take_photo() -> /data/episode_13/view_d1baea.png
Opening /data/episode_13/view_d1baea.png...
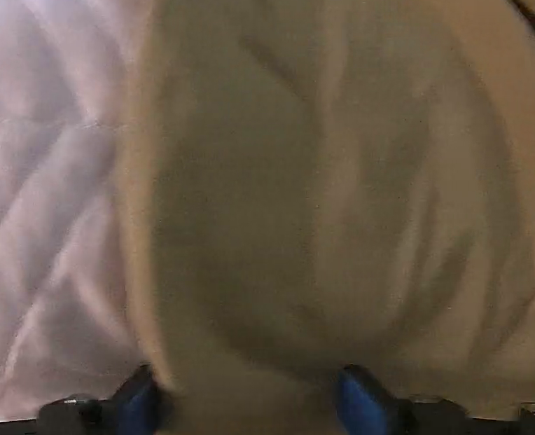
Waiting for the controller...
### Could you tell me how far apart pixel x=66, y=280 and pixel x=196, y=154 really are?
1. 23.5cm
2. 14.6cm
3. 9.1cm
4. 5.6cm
4

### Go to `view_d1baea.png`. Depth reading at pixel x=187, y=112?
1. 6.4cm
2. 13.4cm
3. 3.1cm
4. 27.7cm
2

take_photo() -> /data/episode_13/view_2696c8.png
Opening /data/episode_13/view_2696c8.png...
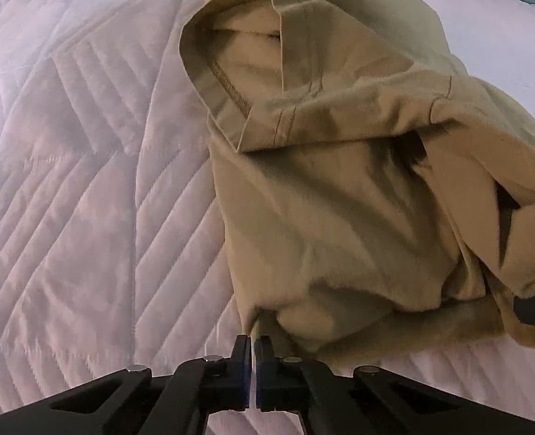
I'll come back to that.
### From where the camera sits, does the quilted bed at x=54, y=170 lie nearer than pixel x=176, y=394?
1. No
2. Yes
1

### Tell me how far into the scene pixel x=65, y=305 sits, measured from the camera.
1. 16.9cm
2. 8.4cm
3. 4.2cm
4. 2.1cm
1

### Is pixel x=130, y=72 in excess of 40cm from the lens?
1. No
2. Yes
1

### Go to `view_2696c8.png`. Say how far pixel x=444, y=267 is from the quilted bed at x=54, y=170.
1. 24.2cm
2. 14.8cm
1

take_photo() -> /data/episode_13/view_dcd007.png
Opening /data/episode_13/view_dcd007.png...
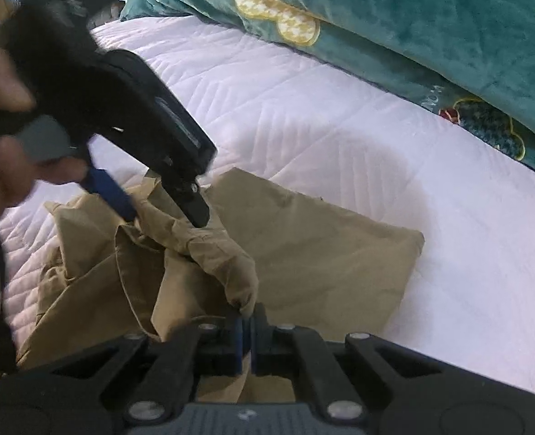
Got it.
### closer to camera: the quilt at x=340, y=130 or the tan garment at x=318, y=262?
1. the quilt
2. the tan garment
2

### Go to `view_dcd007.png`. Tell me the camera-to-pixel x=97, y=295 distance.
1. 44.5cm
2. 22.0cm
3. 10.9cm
2

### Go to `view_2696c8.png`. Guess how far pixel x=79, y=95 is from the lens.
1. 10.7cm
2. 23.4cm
2

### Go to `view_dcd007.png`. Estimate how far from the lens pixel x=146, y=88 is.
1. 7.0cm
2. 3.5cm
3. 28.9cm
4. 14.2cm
4

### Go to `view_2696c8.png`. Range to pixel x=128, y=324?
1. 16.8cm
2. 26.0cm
1

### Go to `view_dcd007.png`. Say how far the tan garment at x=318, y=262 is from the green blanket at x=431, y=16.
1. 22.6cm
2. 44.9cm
2

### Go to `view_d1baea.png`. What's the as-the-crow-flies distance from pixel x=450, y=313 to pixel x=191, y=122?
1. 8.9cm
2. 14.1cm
1

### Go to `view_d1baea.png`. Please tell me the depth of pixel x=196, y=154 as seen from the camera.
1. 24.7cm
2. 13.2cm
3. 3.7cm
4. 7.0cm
2

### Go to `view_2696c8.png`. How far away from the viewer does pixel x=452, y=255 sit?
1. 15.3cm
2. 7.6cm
1

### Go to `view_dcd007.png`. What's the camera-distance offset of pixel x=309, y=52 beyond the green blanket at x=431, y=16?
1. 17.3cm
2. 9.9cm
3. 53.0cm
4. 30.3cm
1

